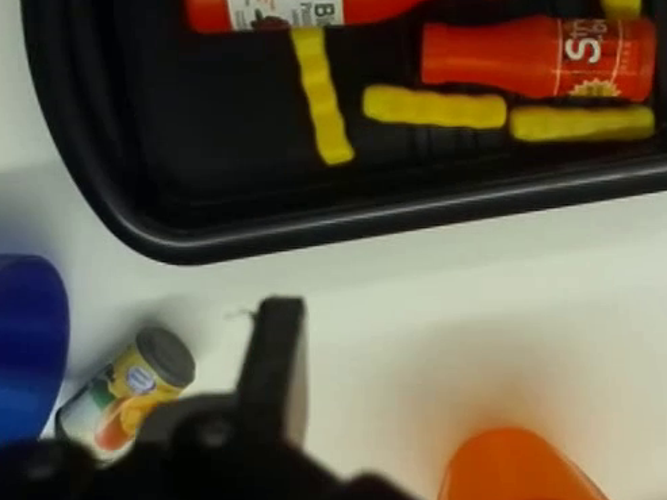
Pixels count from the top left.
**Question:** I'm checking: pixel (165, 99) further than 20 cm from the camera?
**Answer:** yep

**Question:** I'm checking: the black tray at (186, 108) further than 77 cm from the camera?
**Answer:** nope

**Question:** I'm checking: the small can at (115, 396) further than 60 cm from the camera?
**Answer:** nope

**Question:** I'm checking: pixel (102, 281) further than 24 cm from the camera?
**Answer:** yep

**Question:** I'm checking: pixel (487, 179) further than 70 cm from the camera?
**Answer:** nope

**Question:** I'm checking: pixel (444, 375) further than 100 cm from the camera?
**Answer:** nope

